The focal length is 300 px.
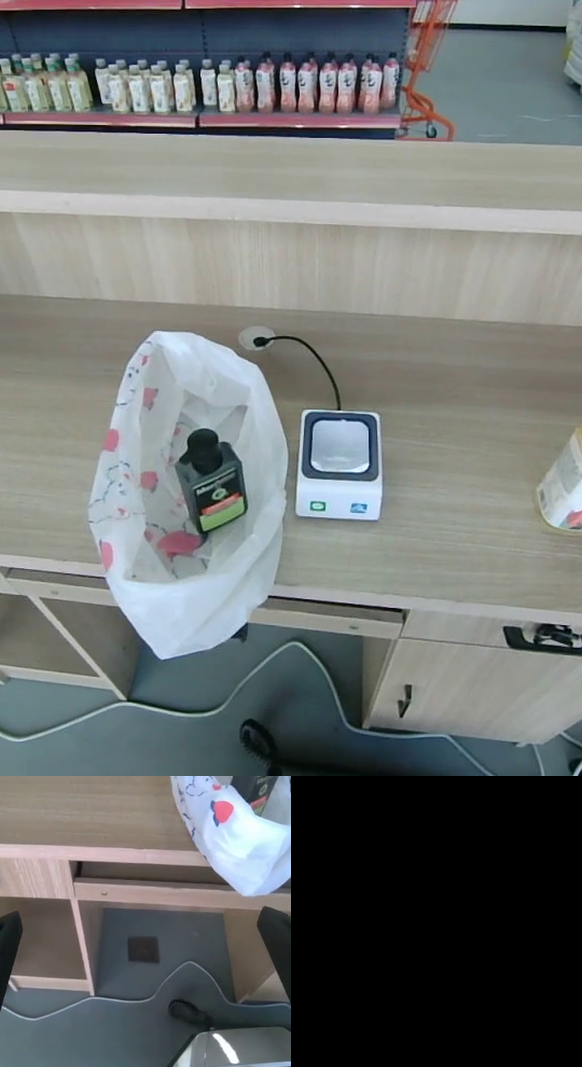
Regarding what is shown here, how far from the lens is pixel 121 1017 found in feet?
3.304

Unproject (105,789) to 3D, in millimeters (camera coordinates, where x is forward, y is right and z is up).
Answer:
(537, -72, 230)

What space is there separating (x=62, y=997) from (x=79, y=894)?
587 mm

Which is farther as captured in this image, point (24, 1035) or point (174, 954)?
point (174, 954)

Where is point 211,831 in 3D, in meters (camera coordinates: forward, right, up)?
(0.386, 0.079, 0.109)

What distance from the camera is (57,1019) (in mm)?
983

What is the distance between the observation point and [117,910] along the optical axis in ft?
4.077

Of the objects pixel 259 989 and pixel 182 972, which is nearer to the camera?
pixel 259 989

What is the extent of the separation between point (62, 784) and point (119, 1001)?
721 millimetres

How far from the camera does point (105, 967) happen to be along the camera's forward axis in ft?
3.615

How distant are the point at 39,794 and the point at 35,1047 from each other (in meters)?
0.762

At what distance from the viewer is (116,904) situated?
1.238 meters

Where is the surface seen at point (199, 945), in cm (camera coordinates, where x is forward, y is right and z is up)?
(118.9, 20.1, -9.2)

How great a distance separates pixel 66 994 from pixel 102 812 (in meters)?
0.717

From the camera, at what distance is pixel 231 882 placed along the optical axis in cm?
41.7

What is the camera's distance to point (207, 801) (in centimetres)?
38.1

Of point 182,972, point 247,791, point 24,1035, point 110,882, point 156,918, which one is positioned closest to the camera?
point 247,791

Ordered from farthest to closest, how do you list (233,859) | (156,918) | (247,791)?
(156,918), (247,791), (233,859)

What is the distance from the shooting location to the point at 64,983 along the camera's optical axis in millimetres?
981

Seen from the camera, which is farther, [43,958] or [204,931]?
[204,931]

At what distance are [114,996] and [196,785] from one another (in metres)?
0.793

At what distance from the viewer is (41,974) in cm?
94.3

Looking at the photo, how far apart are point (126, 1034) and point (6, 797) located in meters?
0.770
